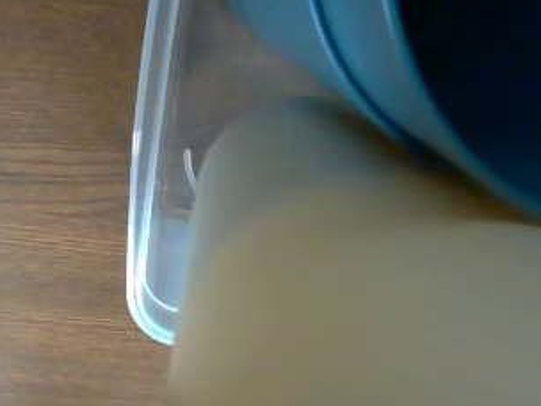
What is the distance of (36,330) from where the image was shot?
0.953ft

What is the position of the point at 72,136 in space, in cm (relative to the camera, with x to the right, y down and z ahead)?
(-9.3, -3.2, 26.4)

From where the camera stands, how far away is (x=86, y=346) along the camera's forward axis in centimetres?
29.9

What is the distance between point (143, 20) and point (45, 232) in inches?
4.40

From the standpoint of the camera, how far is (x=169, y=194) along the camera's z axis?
27.8cm

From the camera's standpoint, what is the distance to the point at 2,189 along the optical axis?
26.4 centimetres

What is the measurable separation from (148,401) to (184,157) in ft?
0.471

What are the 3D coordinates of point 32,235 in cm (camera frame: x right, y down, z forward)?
(-11.9, 1.6, 27.5)

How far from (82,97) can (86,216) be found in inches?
2.29

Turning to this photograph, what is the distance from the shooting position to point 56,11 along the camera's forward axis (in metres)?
0.247

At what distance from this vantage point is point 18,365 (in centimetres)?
29.5

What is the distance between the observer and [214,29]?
25.8cm

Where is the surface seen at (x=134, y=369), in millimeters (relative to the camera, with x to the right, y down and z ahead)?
(-75, 92, 309)

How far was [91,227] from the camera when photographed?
0.279 metres

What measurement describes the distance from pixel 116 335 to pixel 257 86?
14.9 cm

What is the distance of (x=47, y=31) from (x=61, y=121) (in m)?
0.040

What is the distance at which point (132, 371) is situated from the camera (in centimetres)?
30.9
